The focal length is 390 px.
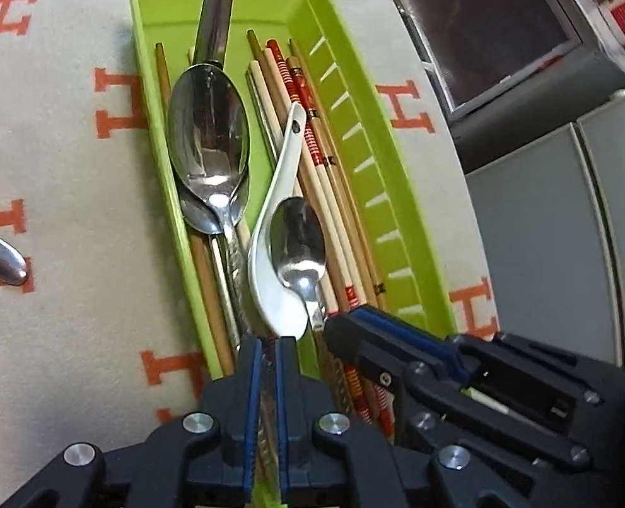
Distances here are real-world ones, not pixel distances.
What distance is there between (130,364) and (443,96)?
67.5 cm

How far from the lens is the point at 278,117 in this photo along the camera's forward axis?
20.6 cm

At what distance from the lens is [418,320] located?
196mm

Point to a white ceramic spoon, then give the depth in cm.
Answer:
[277,198], 18.4 cm

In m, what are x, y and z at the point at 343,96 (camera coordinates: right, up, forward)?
(0.019, 0.087, 0.205)

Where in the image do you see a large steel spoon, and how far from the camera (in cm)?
(210,154), 16.1 cm

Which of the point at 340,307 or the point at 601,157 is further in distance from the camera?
the point at 601,157

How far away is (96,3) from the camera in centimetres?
17.3

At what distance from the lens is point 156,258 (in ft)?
0.553

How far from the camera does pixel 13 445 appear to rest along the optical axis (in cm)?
12.0

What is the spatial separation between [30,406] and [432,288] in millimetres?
197

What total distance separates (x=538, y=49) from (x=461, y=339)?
55.9cm

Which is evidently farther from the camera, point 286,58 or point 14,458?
point 286,58

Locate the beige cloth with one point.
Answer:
(31, 147)

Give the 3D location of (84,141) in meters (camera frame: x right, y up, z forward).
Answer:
(-0.111, 0.055, 0.161)

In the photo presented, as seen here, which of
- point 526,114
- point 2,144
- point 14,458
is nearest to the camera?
point 14,458

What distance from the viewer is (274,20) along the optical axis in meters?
0.222

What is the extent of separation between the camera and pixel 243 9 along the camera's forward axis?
0.205 m

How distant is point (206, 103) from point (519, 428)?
16.9cm

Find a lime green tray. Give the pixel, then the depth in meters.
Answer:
(384, 173), 0.196 meters

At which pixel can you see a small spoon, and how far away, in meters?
(299, 248), 0.176 meters

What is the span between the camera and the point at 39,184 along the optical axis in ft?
0.484
